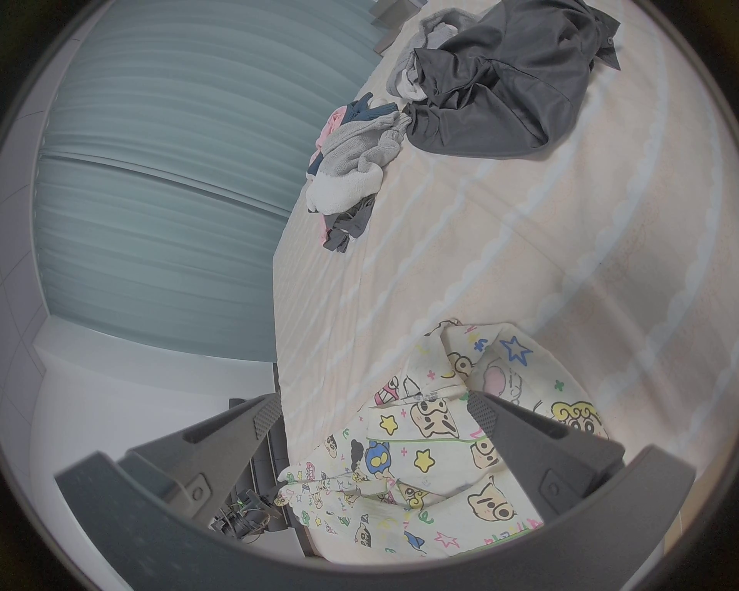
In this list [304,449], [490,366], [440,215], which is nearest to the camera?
[490,366]

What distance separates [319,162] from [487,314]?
0.457 m

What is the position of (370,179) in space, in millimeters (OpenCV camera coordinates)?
(2, -210, 330)

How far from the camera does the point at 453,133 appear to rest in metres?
0.219

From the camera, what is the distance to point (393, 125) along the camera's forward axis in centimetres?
31.4

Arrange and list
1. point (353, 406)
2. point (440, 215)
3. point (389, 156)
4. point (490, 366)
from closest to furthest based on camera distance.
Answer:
1. point (490, 366)
2. point (440, 215)
3. point (353, 406)
4. point (389, 156)

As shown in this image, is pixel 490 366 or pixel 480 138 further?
pixel 480 138

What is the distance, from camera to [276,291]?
37.12 inches

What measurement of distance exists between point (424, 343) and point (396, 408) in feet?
0.242

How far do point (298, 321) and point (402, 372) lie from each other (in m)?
0.431

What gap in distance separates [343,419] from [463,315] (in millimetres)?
252

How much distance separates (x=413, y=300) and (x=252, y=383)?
7.181 ft

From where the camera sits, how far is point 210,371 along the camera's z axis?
1.574 meters

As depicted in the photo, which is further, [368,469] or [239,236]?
[239,236]

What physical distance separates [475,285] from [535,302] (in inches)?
2.29

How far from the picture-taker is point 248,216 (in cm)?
119.2

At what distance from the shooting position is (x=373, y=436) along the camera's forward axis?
0.656 feet

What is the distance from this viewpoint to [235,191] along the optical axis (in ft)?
3.427

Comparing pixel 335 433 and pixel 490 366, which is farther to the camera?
pixel 335 433

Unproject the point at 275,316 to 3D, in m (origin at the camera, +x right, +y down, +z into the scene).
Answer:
(-0.434, 0.094, 0.866)

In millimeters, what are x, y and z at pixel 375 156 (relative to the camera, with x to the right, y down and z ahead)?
(12, -258, 325)

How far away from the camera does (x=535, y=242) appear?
0.137m

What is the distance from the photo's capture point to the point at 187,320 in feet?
4.543
